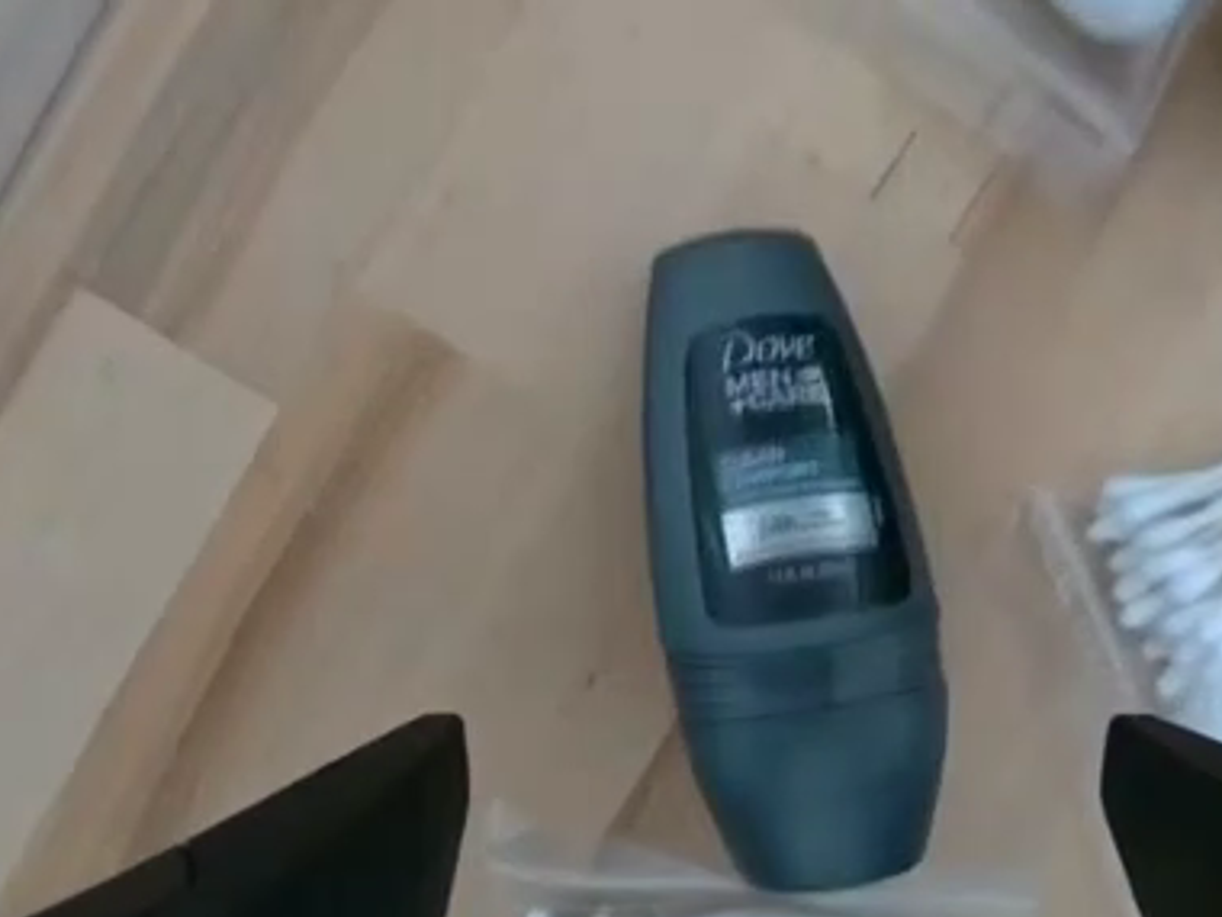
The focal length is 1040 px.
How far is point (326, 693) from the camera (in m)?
0.195
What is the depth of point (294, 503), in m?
0.191
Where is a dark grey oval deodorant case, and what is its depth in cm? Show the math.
Location: (789, 561)
Endpoints: (710, 236), (858, 882)
Apparent size = √((858 - 710)² + (882 - 236)²) = 663 px
Physical size ≈ 10.8 cm
Distance from the camera = focal length × physical size / apparent size = 1040 × 10.8 / 663 = 16.9 cm
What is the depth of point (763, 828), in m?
0.163
